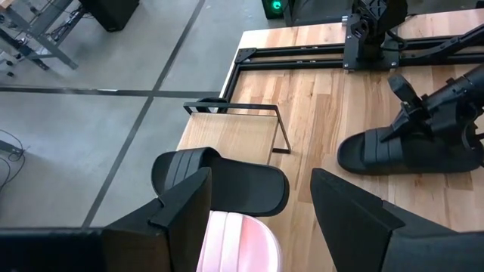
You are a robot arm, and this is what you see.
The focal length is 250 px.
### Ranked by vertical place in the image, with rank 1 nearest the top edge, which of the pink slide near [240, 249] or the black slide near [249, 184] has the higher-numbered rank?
The pink slide.

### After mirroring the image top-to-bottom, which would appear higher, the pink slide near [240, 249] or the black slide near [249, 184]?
The pink slide.

